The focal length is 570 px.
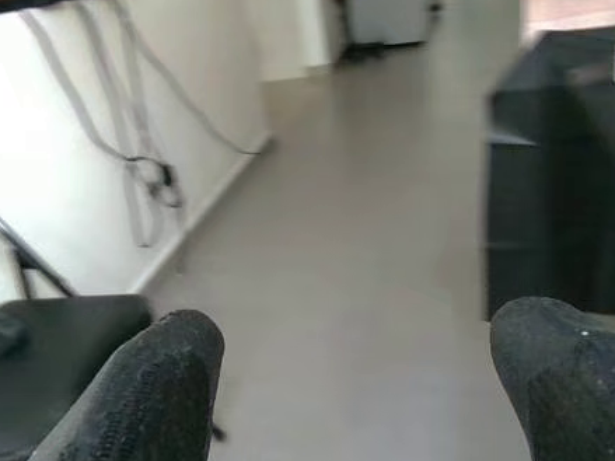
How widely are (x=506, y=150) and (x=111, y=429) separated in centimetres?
98.0

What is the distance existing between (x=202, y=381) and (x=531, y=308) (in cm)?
5.5

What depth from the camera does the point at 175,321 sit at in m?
0.095

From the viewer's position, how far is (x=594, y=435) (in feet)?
0.223

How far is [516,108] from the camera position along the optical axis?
92.3 cm

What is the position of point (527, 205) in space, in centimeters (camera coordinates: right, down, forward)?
(38.8, -4.4, 100.2)

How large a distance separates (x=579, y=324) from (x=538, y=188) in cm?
97.1

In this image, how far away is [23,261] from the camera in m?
1.026

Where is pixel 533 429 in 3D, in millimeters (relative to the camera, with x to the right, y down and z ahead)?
(33, 29, 82)

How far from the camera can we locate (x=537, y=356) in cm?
8.4

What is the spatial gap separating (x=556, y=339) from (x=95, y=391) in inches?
2.55

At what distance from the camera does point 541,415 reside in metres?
0.079

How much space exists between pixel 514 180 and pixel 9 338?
871mm

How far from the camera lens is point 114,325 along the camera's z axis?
2.978 feet

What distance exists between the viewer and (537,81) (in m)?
0.906

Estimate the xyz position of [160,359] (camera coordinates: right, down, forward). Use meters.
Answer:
(-0.021, 0.018, 0.080)

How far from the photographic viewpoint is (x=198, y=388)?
0.277 ft
